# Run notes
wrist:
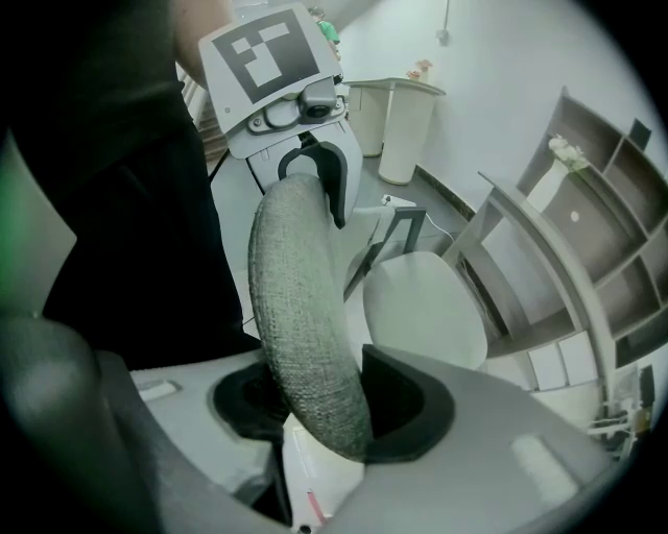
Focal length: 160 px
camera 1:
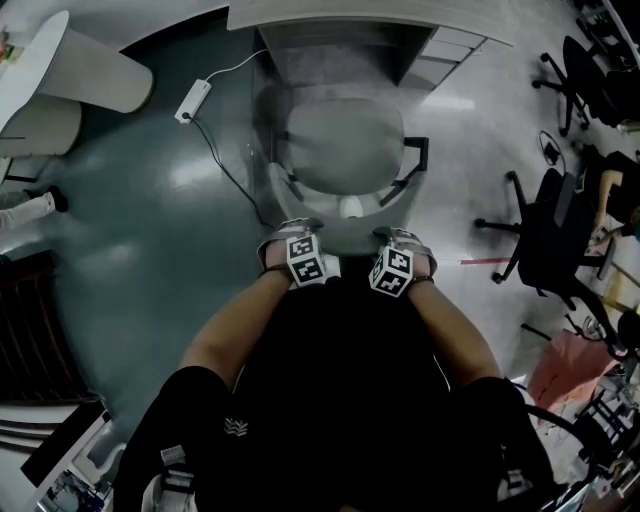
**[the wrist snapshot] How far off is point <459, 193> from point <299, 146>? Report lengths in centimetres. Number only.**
142.3

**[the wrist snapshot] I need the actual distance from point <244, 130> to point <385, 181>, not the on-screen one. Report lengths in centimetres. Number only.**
136.3

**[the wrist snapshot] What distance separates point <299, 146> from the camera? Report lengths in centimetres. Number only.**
12.3

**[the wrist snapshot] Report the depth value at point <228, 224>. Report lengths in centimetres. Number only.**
88.3

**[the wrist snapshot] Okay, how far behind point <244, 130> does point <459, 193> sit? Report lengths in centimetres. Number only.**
88.8

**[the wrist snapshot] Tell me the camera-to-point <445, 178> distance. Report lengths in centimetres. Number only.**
107.8

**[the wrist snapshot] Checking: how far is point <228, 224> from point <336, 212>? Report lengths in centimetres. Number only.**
100.7

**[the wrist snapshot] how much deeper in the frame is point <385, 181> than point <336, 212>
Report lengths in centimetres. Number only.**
104.0

